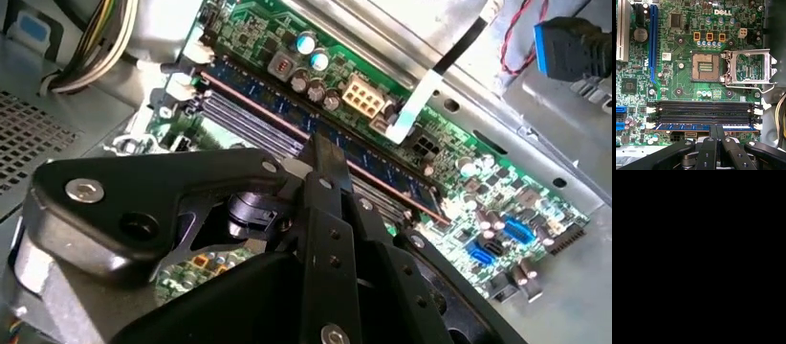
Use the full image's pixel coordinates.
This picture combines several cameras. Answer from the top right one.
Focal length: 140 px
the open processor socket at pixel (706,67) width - 1.6 inches
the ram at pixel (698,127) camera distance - 7.3 inches
